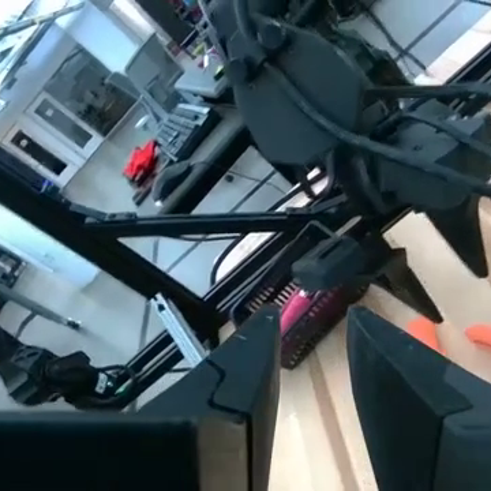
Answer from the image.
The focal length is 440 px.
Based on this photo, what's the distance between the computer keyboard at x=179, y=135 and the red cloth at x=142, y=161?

7.1 inches.

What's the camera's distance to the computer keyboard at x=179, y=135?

44.7 inches.

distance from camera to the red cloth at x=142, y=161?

49.4 inches.

